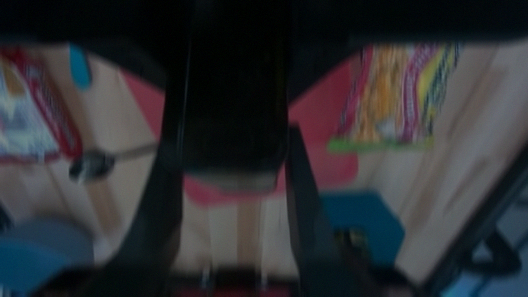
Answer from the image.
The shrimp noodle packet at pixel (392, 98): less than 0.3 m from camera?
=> Yes.
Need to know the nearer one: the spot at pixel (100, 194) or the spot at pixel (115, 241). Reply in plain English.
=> Of the spot at pixel (100, 194) and the spot at pixel (115, 241), the shallower in depth is the spot at pixel (100, 194).
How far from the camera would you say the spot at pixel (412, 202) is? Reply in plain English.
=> The camera sees the spot at pixel (412, 202) at a depth of 0.390 m.
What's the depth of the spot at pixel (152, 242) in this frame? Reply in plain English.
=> The camera's distance to the spot at pixel (152, 242) comes out to 0.100 m.
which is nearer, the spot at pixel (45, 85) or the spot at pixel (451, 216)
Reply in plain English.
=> From the camera's viewpoint, the closer of the spot at pixel (45, 85) and the spot at pixel (451, 216) is the spot at pixel (45, 85).
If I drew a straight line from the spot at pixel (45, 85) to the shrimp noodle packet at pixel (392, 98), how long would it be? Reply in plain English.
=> The actual distance between the spot at pixel (45, 85) and the shrimp noodle packet at pixel (392, 98) is close to 0.341 m.
